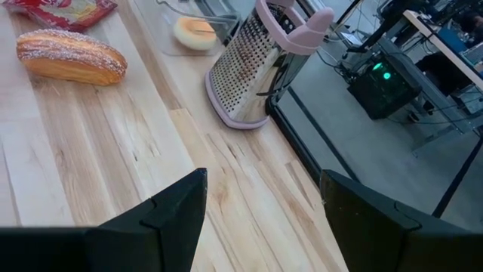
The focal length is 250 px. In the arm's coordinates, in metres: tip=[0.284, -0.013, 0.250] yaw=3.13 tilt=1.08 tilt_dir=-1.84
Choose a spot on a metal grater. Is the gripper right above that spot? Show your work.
Metal grater: at (238, 79)
Where the gripper would land: below the picture
Gap right in the picture ~ 0.063 m
Gap up in the picture ~ 0.289 m
Picture right, in the arm's axes = (cos(yaw), sin(yaw)) = (cos(3.13), sin(3.13)) = (-1.000, 0.012)
Picture up, in the arm's axes = (-sin(yaw), cos(yaw)) = (-0.012, -1.000)
Move = gap right * picture right + gap up * picture up = 0.063 * (-1.000, 0.012) + 0.289 * (-0.012, -1.000) = (-0.066, -0.288) m
Goal = tip + move = (0.284, -0.013) + (-0.066, -0.288) = (0.218, -0.301) m
Distance to move = sqrt((-0.066)**2 + (-0.288)**2) = 0.295 m
Lined up (within 0.02 m)? 0.295 >= 0.02, so no
